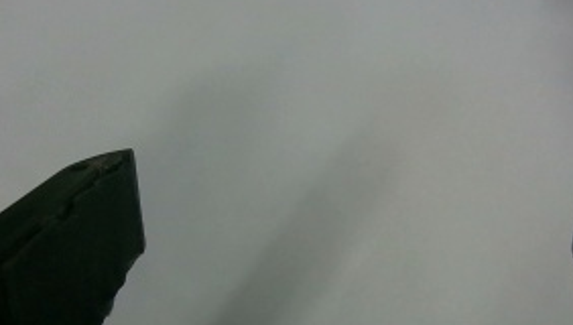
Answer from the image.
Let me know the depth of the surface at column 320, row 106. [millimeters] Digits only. 255
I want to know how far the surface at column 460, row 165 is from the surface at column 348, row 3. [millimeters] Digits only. 126
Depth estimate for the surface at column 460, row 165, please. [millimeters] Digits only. 246
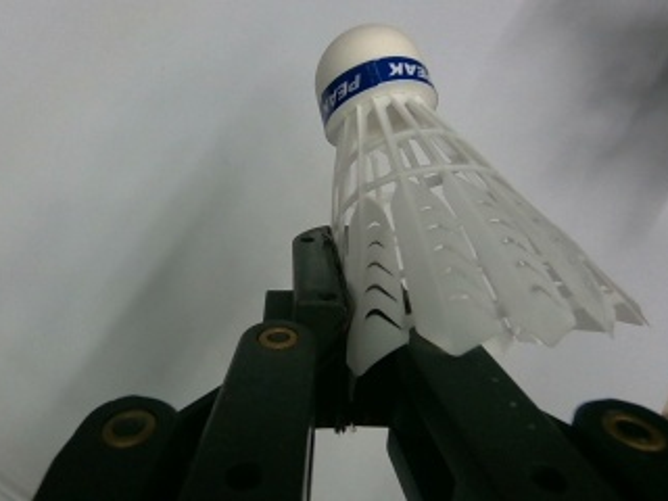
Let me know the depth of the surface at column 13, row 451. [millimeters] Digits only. 190
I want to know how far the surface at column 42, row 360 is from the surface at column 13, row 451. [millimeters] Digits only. 42
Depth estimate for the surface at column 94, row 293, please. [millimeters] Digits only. 209
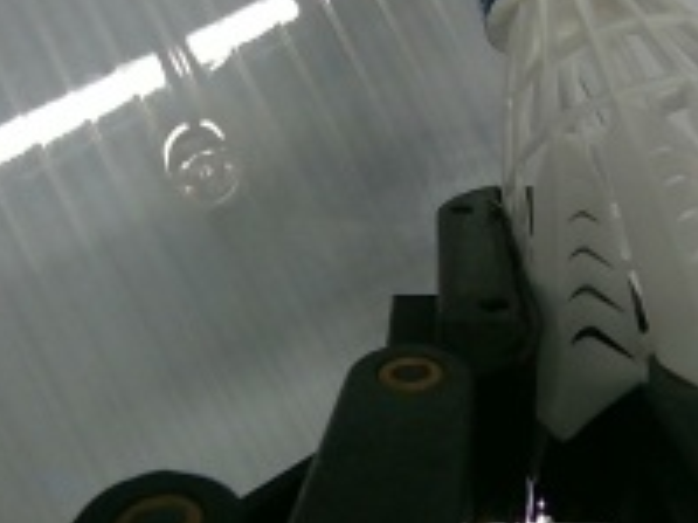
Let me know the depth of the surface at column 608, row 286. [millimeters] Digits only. 78
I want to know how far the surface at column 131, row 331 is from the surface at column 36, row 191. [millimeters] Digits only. 33
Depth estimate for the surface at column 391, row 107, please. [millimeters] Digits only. 153
